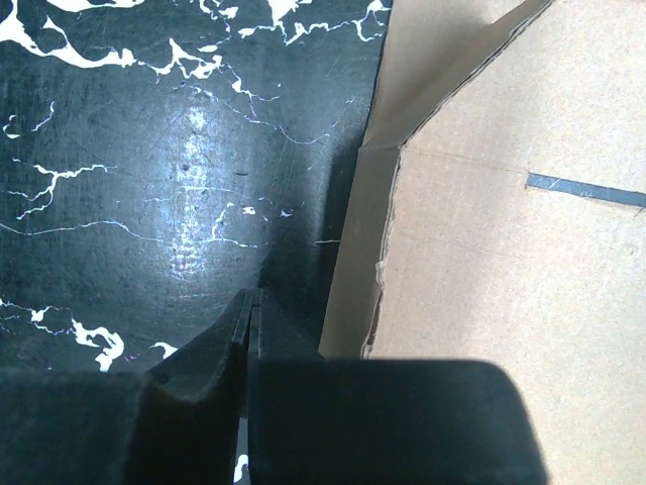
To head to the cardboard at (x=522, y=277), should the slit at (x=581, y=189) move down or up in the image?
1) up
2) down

2) down

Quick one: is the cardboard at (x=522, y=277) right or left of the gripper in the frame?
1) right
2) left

1) right

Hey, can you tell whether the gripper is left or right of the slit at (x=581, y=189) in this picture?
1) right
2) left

2) left

